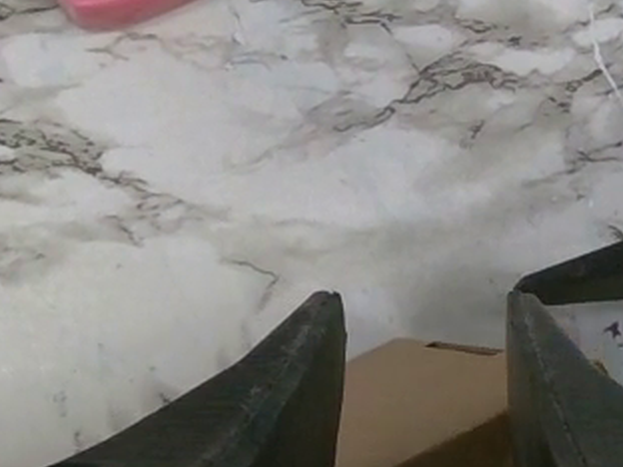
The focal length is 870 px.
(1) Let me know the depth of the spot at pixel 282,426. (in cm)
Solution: 9.3
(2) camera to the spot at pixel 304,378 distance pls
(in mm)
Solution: 106
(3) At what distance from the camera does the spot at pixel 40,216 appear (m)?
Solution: 0.262
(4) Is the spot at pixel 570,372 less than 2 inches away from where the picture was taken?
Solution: No
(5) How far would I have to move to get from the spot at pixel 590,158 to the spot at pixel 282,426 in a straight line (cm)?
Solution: 22.9
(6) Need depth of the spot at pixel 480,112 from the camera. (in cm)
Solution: 28.8
